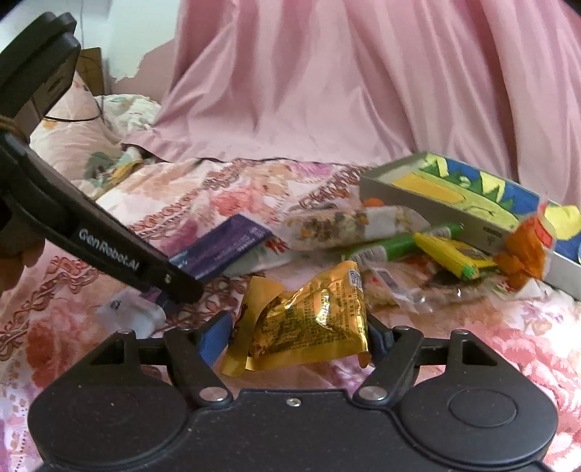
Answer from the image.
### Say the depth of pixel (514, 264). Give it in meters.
Pixel (514, 264) has a depth from the camera of 0.197 meters.

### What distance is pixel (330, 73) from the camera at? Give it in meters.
The camera is separated from pixel (330, 73) by 0.519 meters.

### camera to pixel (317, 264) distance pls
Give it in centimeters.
Relative to the camera, pixel (317, 264) sits at a depth of 24.4 centimeters.

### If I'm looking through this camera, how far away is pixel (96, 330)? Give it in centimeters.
From the lens, pixel (96, 330) is about 16.9 centimeters away.

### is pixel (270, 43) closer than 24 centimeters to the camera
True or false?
False.

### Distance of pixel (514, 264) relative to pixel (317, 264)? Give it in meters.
Between pixel (317, 264) and pixel (514, 264), the distance is 0.196 meters.

